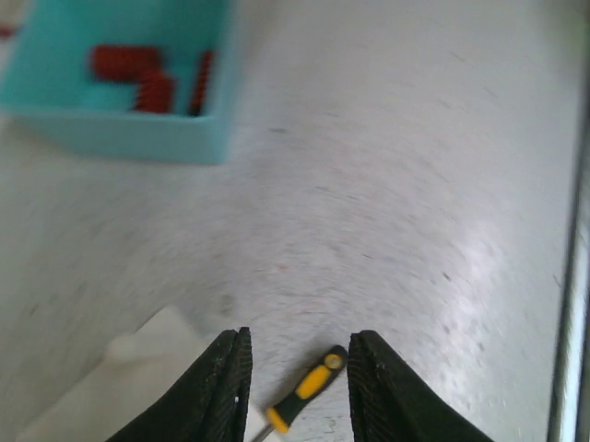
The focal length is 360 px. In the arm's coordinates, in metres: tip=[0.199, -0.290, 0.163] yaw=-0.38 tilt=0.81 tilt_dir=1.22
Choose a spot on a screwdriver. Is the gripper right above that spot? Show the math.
Screwdriver: at (323, 373)
Spot straight below the gripper: (313, 357)
Offset right in the picture ≈ 0.006 m
Offset up in the picture ≈ -0.009 m
Picture right, in the arm's axes = (cos(yaw), sin(yaw)) = (cos(-0.38), sin(-0.38)) = (0.929, -0.371)
Picture up, in the arm's axes = (-sin(yaw), cos(yaw)) = (0.371, 0.929)
Move = offset right * picture right + offset up * picture up = 0.006 * (0.929, -0.371) + (-0.009) * (0.371, 0.929) = (0.002, -0.011) m
Goal = tip + move = (0.199, -0.290) + (0.002, -0.011) = (0.201, -0.301) m
Distance to move = sqrt(0.002^2 + (-0.011)^2) = 0.011 m
Lined up (within 0.02 m)? 0.011 < 0.02, so yes
